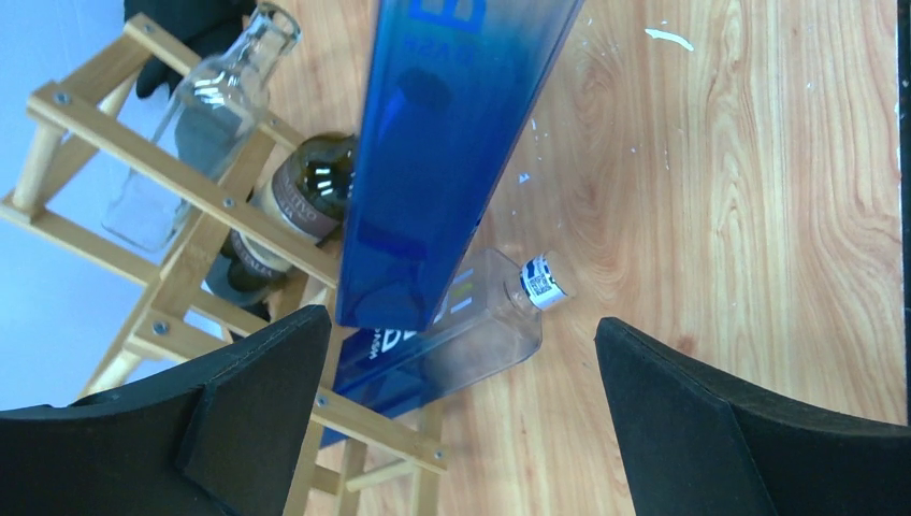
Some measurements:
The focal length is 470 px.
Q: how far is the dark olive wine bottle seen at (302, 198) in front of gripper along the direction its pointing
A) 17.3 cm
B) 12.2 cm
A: A
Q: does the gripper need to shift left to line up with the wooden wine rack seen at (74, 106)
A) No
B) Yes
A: B
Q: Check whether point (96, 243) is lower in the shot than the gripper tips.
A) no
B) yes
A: A
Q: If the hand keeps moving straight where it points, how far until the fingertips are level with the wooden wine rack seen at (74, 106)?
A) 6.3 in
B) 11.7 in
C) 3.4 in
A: A
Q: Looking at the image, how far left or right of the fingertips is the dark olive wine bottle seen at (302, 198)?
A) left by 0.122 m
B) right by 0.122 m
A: A
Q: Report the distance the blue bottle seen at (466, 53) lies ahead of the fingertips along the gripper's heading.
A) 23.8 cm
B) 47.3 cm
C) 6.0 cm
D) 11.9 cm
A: C
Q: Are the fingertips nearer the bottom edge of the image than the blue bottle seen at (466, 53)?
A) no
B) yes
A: B
